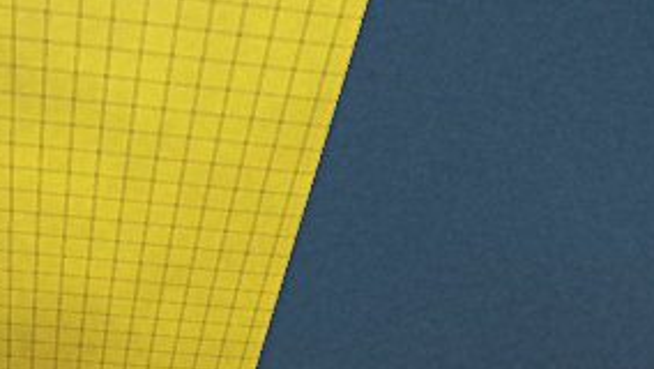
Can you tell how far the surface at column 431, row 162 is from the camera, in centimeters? Its depth is about 136.0 centimeters.
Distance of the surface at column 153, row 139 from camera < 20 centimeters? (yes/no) No.
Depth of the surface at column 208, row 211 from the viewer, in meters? Its depth is about 0.285 meters.
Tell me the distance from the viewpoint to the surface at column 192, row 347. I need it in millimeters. It's roughly 337 millimeters from the lens.
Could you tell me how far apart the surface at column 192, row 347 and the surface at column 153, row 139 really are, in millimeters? It comes to 129 millimeters.
